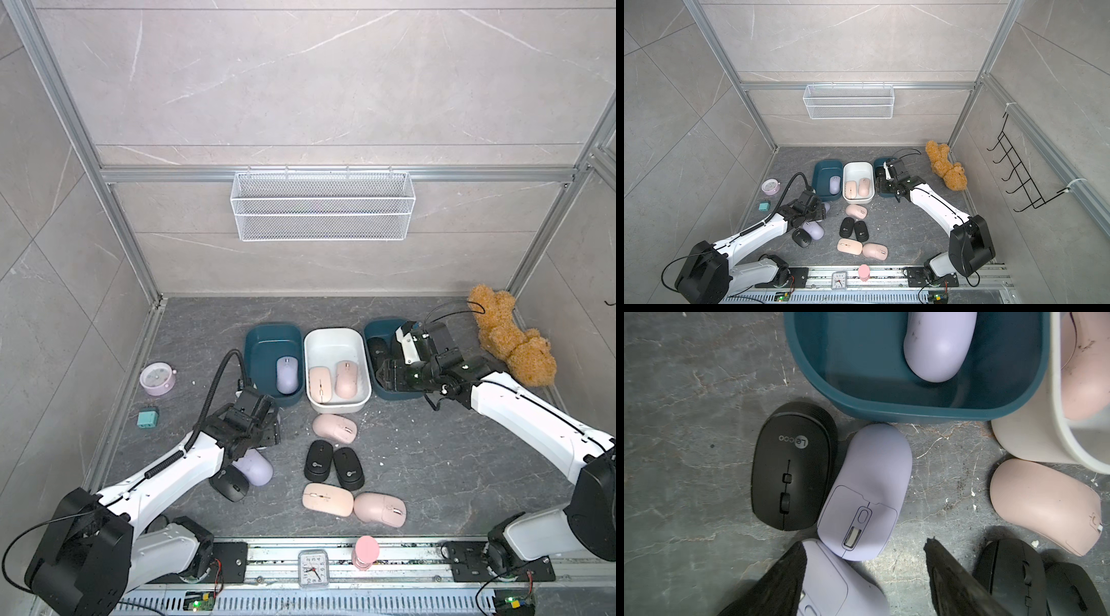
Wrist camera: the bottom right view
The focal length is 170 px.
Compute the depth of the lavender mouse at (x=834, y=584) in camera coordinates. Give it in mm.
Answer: It's 123 mm away.
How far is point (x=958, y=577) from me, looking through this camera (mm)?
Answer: 66 mm or so.
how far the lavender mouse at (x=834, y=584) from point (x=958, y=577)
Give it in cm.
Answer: Around 9.2 cm, point to point.
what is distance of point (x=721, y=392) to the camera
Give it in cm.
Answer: Somewhere near 14.9 cm.
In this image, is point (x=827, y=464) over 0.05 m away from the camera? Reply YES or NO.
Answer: YES
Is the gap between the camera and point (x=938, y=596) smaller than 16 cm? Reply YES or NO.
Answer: YES
